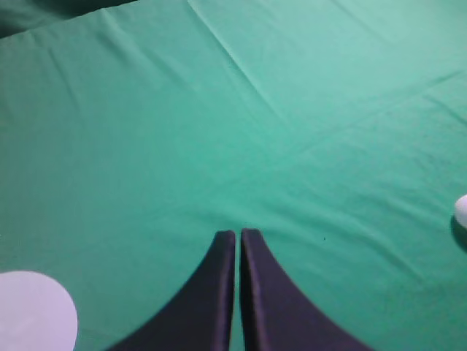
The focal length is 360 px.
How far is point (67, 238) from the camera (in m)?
0.373
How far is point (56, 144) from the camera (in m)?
0.430
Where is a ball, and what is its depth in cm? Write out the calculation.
Location: (461, 209)
Edge pixels: (460, 197), (460, 224)
Size in pixels = 224 − 197 = 27 px
Physical size ≈ 2.9 cm
Depth = focal length × physical size ÷ size in pixels = 360 × 2.9 ÷ 27 = 38.7 cm
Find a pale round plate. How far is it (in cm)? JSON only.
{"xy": [33, 311], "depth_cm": 33.0}
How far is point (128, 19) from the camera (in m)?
0.552
